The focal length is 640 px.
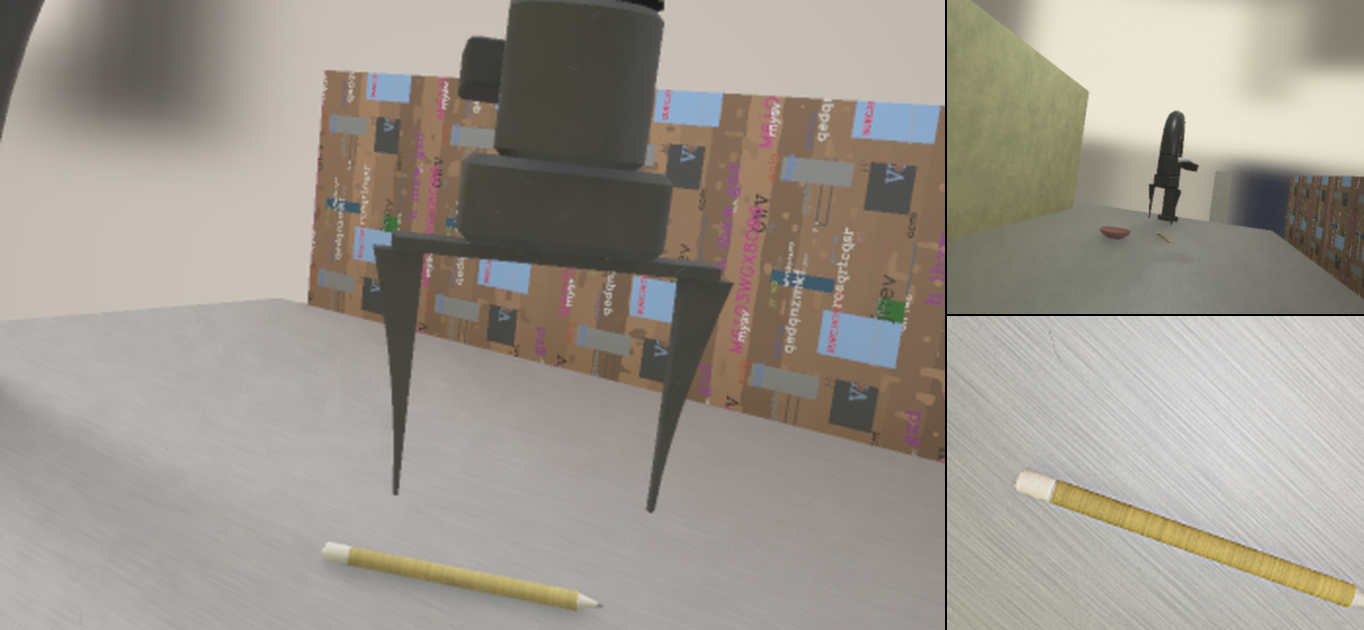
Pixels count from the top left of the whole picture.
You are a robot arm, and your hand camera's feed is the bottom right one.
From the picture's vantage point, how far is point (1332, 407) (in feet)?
0.703

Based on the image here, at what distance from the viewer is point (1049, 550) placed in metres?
0.233

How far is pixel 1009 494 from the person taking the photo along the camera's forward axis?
232 millimetres

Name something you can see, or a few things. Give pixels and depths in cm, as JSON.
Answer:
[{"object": "pen", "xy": [1191, 540], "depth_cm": 21.8}]

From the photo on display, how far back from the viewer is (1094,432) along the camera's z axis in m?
0.225

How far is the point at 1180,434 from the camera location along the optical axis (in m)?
0.222
